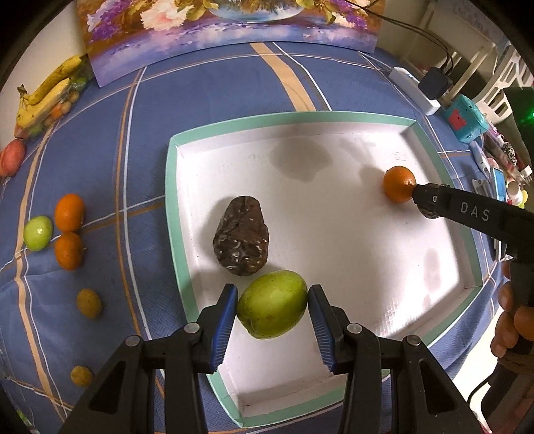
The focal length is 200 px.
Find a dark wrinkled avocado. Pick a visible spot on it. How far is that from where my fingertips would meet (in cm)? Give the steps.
Where the fingertips would meet: at (269, 287), depth ≈ 13.1 cm
Dark wrinkled avocado: at (242, 235), depth ≈ 12.3 cm
Forward = object depth − fingertip depth = 12.3 − 13.1 = -0.8 cm
Right of the fingertips ≈ -1.7 cm
Down from the fingertips ≈ -3.4 cm
Straight-line distance = √(forward² + right² + down²) = √((-0.8)² + (-1.7)² + (-3.4)²) = 3.9 cm
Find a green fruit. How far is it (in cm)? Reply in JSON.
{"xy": [271, 306], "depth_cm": 10.0}
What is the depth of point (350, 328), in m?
0.07
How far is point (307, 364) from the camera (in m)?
0.13
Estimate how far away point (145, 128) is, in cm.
17.3
